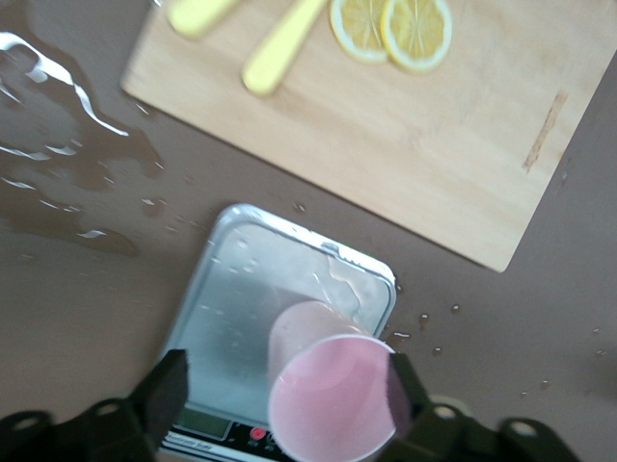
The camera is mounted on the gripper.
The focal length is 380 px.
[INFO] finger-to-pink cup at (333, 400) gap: 9cm
